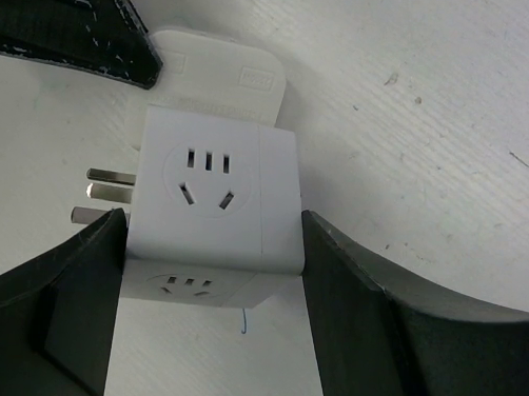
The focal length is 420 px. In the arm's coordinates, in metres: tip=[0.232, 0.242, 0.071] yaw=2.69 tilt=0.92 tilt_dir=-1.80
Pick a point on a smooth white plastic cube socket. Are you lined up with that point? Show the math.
Smooth white plastic cube socket: at (211, 189)
Going straight down, the gripper lands at: (213, 221)
Error right in the image ≈ 0.003 m
Error up in the image ≈ 0.012 m
Image right, in the arm's axes = (cos(yaw), sin(yaw)) = (cos(2.69), sin(2.69)) = (-0.900, 0.436)
Image up, in the arm's axes = (-sin(yaw), cos(yaw)) = (-0.436, -0.900)
Move = error right × image right + error up × image up = 0.003 × (-0.900, 0.436) + 0.012 × (-0.436, -0.900) = (-0.008, -0.009) m
New position = tip + move = (0.232, 0.242) + (-0.008, -0.009) = (0.224, 0.233) m
Length of the move = √((-0.008)² + (-0.009)²) = 0.012 m
Lined up (within 0.02 m)? 0.012 < 0.02, so yes
